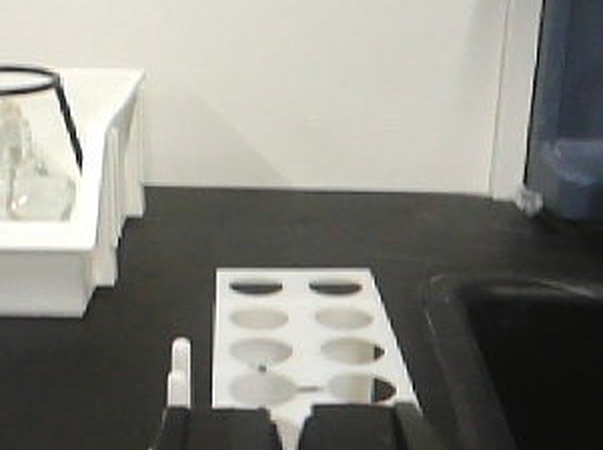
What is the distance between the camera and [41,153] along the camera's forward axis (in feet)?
2.235

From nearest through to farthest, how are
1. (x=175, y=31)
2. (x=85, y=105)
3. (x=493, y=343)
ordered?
(x=493, y=343) → (x=85, y=105) → (x=175, y=31)

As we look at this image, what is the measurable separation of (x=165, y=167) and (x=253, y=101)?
97 mm

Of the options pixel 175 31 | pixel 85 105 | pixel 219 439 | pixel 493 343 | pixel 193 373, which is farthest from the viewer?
pixel 175 31

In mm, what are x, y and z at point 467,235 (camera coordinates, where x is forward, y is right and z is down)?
(761, 128, 8)

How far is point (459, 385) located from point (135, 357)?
0.182 metres

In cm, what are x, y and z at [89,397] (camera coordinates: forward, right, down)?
(51.8, -11.1, 9.1)

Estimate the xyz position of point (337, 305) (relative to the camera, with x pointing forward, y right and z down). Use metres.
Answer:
(0.401, 0.015, 0.033)

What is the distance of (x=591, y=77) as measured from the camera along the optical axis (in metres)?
0.795

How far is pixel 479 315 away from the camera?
2.135ft

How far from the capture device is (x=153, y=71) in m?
0.828

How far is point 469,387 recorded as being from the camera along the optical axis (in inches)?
21.10

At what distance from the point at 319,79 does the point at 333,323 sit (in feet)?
1.512

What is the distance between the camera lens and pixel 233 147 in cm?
84.9

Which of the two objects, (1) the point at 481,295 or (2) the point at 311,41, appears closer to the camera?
(1) the point at 481,295

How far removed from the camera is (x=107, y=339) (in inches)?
22.80

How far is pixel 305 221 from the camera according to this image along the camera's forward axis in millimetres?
784

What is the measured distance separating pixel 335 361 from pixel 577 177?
1.431 feet

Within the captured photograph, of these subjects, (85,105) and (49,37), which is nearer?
(85,105)

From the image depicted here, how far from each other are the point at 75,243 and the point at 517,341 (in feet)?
0.981

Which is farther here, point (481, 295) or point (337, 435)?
point (481, 295)

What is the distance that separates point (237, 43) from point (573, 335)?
361mm

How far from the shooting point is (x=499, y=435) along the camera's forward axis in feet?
1.611
